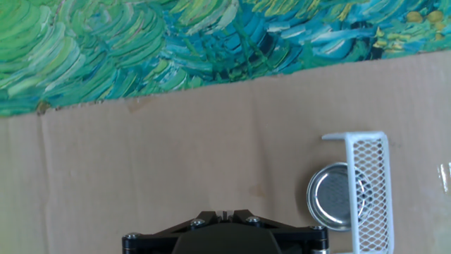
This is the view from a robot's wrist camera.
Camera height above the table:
29.1 centimetres
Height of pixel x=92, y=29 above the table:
0.0 centimetres
